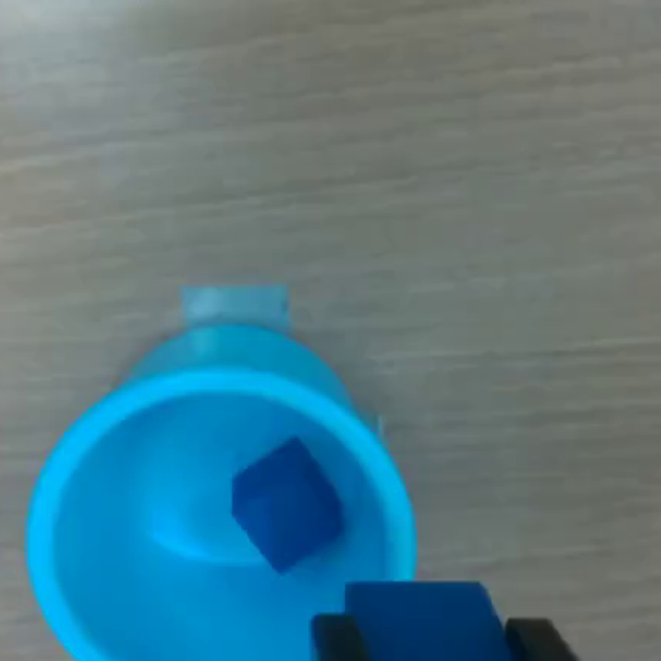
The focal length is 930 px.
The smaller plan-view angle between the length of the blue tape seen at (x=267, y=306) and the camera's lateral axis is 1 deg.
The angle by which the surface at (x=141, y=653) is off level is 90 deg.
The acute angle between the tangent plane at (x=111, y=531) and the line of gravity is 7 deg.
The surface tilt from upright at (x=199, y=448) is 88 deg.
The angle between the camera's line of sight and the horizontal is 74 deg.
